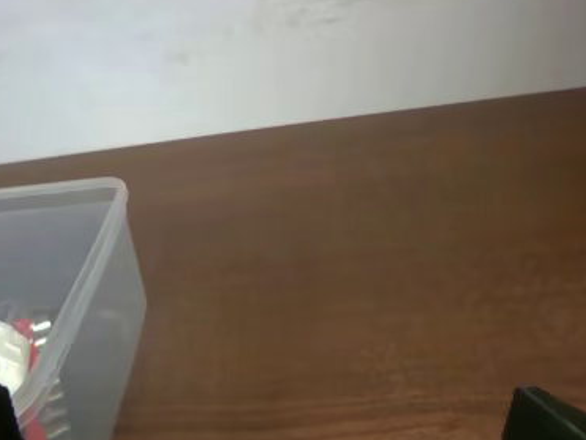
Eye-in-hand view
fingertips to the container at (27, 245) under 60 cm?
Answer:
Yes
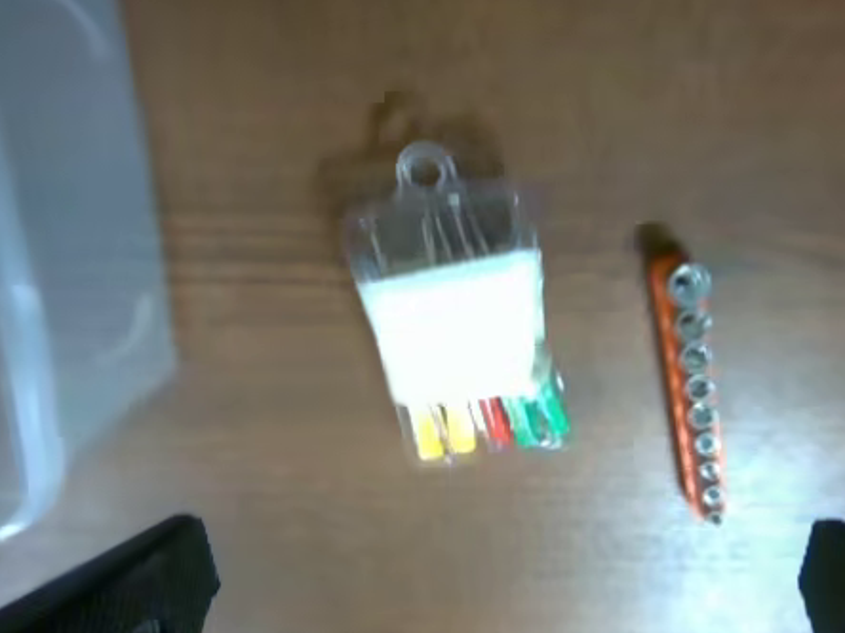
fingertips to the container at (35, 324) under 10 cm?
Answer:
No
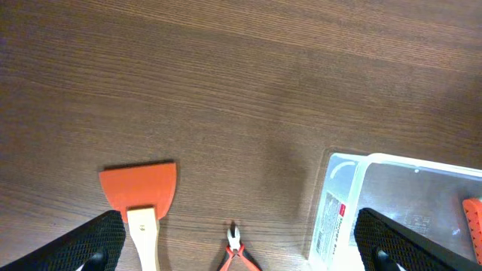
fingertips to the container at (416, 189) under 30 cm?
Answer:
No
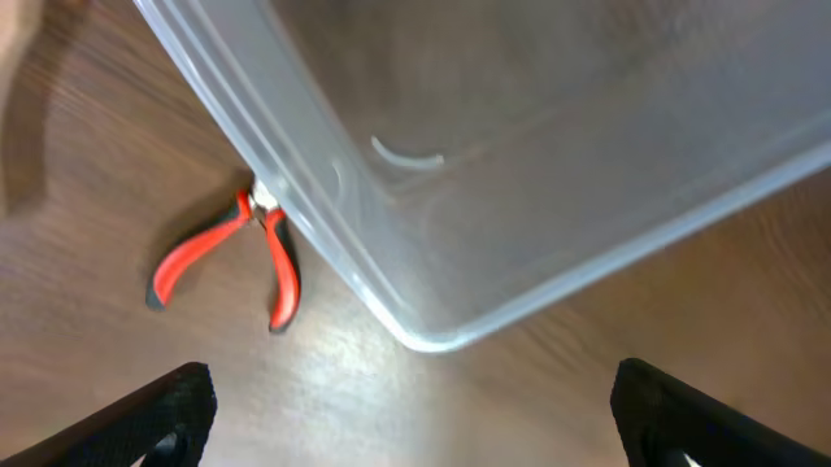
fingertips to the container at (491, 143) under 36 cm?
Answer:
Yes
